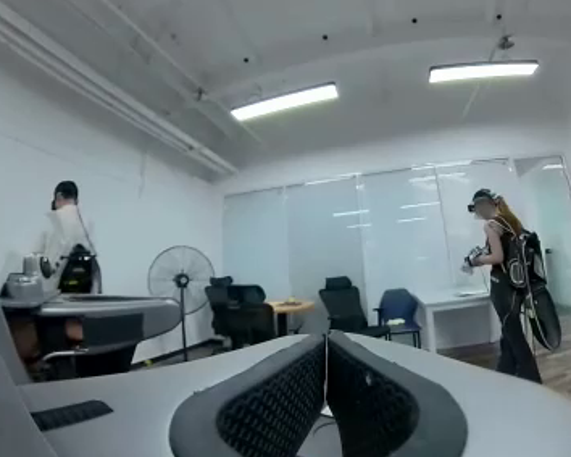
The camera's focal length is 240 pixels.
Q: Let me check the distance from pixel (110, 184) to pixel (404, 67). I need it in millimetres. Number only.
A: 3897
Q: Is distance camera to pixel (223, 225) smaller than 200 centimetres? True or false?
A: False.
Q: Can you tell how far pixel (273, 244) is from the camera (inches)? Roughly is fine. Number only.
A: 139
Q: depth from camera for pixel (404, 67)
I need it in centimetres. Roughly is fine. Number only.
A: 256
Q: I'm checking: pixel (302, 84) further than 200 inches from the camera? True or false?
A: False.
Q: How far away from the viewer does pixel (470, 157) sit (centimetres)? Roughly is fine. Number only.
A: 260
